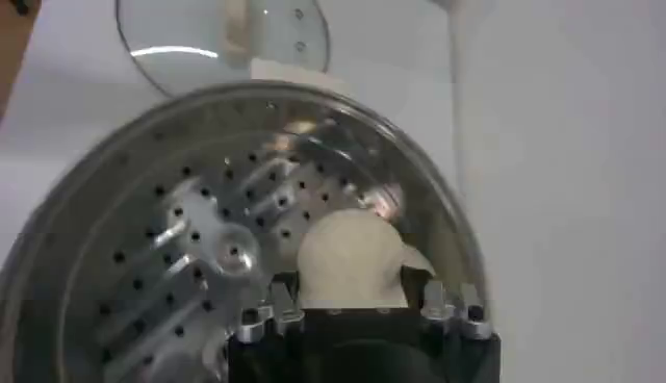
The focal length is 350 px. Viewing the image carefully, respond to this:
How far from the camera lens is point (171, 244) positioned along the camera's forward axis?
0.837 feet

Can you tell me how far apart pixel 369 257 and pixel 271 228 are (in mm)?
120

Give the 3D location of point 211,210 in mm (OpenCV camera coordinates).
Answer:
(-99, 10, 271)

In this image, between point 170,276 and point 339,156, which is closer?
point 170,276

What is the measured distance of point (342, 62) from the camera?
531 mm

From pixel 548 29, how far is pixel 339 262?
479mm

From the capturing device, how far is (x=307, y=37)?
0.52 metres

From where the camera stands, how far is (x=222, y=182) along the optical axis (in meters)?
0.28

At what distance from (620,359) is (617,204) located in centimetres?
14.9

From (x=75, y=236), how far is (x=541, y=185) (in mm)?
475

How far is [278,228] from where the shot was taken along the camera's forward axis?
28.7 centimetres

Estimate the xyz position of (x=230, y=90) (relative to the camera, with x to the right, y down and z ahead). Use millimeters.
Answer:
(-70, -71, 227)

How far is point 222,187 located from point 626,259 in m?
0.39

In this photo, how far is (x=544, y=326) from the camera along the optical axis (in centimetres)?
39.3

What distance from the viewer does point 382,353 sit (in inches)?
4.38

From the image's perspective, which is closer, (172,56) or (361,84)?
(172,56)

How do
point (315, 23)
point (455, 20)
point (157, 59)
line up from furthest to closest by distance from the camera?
point (455, 20) → point (315, 23) → point (157, 59)

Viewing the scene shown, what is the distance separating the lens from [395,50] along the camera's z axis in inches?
22.53

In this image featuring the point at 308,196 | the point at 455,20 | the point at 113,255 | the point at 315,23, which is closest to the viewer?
the point at 113,255

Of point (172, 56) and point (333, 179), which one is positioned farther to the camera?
point (172, 56)

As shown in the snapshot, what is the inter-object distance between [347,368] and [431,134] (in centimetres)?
49.0

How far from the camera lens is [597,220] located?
1.186 feet

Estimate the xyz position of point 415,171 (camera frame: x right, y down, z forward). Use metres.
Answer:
(0.066, -0.023, 0.289)
